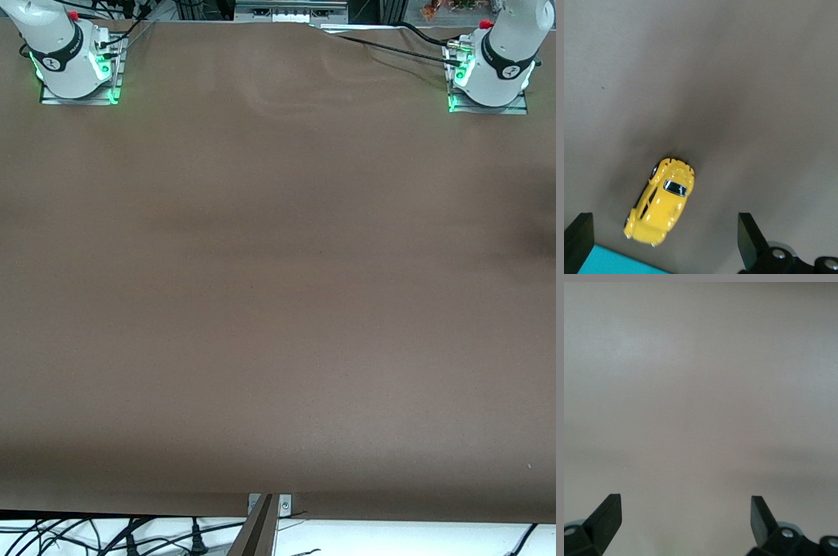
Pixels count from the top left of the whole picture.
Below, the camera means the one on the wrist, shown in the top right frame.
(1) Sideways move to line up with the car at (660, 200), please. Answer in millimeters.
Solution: left 11
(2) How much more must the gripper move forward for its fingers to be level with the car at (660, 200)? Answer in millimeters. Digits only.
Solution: 88
